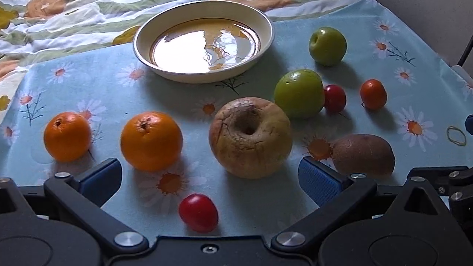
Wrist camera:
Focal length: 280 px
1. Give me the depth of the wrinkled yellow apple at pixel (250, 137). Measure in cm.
22 cm.
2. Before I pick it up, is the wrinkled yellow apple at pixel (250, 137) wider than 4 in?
No.
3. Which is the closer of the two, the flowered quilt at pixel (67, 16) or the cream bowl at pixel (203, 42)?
The cream bowl.
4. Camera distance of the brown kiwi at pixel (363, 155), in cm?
21 cm.
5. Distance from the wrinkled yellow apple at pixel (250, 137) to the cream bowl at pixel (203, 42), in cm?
22 cm.
